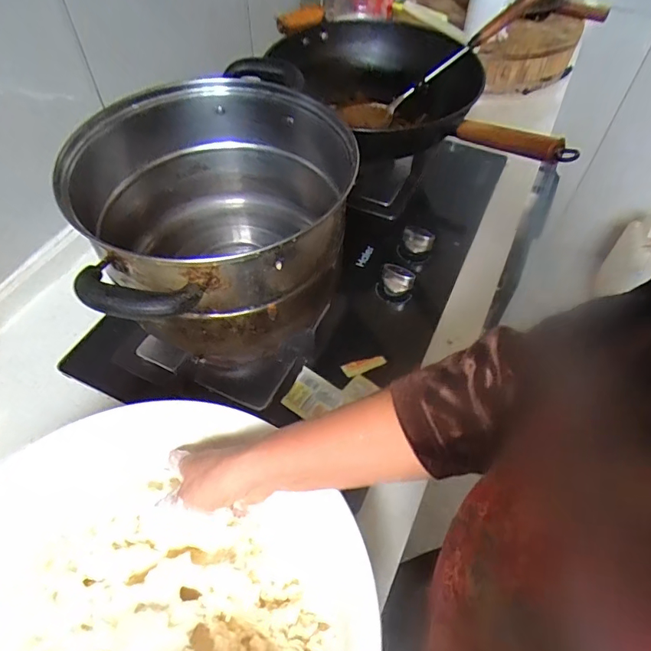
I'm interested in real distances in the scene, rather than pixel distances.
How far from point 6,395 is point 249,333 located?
0.35 meters

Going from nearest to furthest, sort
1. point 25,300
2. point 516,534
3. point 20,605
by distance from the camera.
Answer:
point 516,534, point 20,605, point 25,300

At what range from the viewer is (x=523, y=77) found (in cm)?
106.0

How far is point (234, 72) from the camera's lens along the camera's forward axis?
0.57 meters

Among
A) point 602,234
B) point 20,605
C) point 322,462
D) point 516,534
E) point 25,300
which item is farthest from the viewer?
point 602,234

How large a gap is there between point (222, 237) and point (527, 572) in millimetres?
550

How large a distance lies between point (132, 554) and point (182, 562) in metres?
0.06

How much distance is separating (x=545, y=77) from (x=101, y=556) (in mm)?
1261

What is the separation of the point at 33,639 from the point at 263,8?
0.99m

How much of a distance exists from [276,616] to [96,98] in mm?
695

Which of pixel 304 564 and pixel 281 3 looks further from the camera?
pixel 281 3

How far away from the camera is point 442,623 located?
9.15 inches

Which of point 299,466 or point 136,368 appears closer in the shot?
point 299,466

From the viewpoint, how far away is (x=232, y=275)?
41.7cm

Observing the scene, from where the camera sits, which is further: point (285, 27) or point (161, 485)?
point (285, 27)

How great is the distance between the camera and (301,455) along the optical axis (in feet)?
1.19

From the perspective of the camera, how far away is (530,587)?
195 mm

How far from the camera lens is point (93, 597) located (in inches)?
16.68

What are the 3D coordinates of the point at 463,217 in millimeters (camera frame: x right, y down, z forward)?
(310, -241, 1063)

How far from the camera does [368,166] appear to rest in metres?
0.80

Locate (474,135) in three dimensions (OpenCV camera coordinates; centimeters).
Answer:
(19.2, -24.6, 61.2)

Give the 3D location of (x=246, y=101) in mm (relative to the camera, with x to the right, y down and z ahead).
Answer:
(-95, -268, 568)

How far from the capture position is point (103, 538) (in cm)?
45.4
